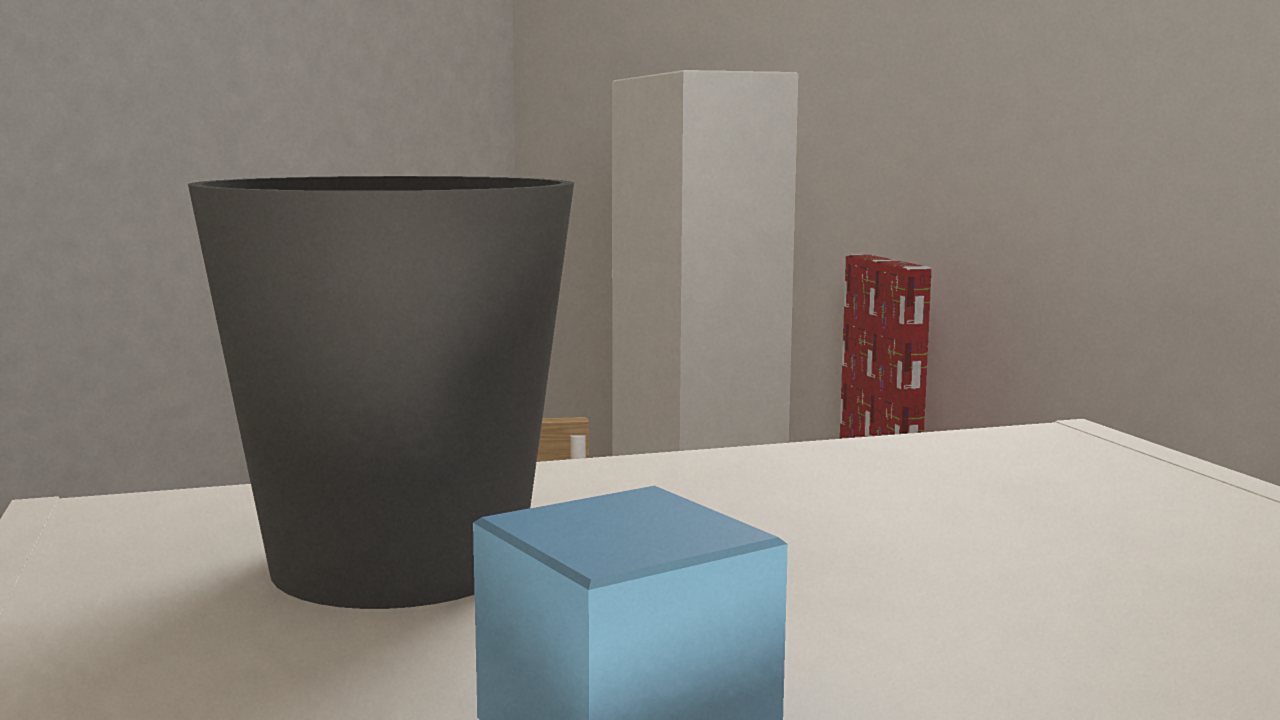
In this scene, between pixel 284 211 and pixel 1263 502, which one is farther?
pixel 1263 502

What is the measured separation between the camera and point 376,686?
0.819ft

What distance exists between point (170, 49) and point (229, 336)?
130.31 inches

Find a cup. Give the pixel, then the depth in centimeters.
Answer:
(384, 367), 27.2 centimeters

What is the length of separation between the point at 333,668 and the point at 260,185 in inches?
5.23

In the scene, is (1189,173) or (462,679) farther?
(1189,173)

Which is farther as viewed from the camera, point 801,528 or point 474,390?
point 801,528

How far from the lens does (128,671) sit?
0.256 m

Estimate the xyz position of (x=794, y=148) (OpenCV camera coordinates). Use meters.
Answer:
(0.346, -0.474, 2.786)

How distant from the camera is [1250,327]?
3003 mm

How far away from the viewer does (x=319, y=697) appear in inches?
9.64

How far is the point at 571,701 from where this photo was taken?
20.2cm

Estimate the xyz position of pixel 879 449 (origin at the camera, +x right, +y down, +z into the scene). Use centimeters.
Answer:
(8.4, 3.2, 43.8)

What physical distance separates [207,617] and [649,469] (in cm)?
16.4

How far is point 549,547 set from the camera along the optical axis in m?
0.210

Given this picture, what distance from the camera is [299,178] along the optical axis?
334 millimetres

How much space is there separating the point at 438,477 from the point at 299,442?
0.105 ft

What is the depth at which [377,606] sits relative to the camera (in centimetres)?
29.0
